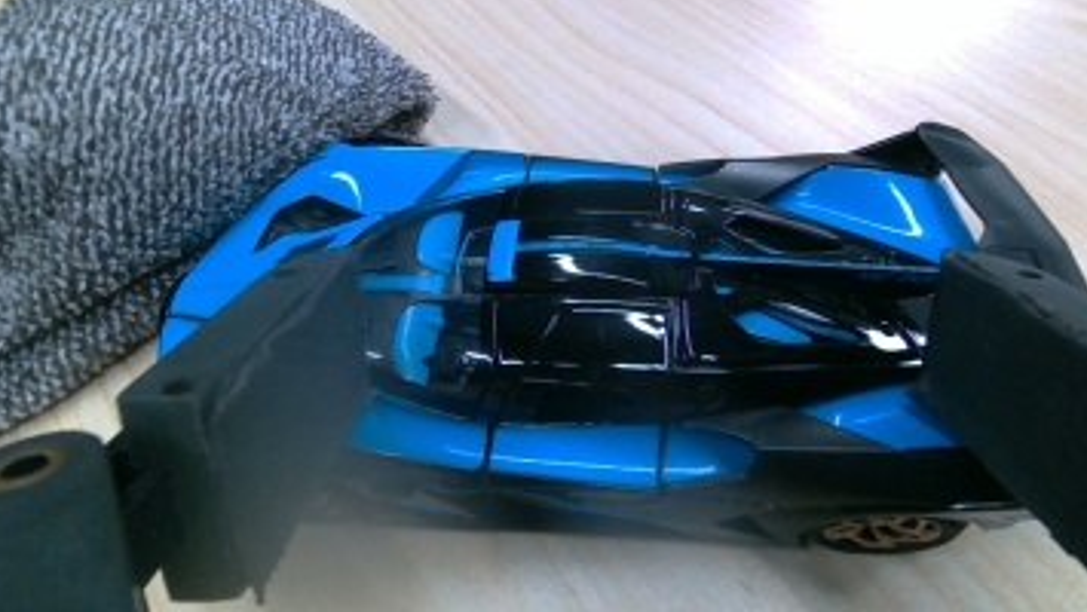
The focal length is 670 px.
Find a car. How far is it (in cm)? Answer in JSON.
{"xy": [644, 328], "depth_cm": 9.5}
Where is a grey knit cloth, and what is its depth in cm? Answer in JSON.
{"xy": [148, 84], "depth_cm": 12.9}
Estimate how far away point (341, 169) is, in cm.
12.5
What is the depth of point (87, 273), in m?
0.121
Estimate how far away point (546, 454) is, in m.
0.092
